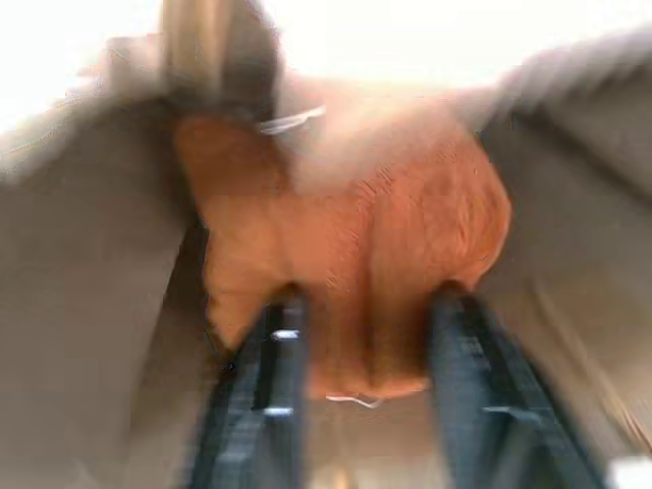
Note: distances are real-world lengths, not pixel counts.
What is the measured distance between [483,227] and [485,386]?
41 millimetres

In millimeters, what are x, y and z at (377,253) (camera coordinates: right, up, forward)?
(13, -2, 95)

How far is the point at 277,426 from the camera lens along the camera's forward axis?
0.066 meters

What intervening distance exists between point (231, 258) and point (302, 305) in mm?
24

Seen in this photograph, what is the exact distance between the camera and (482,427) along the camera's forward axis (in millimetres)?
70

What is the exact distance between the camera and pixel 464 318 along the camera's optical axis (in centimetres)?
8.3

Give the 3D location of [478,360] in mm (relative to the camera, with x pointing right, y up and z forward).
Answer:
(29, -21, 73)

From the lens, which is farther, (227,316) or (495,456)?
(227,316)

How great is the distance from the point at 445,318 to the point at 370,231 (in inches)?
1.00

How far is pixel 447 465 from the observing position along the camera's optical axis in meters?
0.080

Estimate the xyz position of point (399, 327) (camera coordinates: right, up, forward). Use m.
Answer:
(0.019, -0.020, 0.099)

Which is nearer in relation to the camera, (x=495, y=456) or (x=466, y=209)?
(x=495, y=456)

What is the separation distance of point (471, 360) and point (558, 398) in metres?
0.015

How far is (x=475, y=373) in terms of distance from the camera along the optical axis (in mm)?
72

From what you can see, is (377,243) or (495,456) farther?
(377,243)

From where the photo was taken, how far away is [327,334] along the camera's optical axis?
0.328ft

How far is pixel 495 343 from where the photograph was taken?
7.5 cm

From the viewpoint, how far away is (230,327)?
10.5 cm

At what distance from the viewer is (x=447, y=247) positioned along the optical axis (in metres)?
0.094
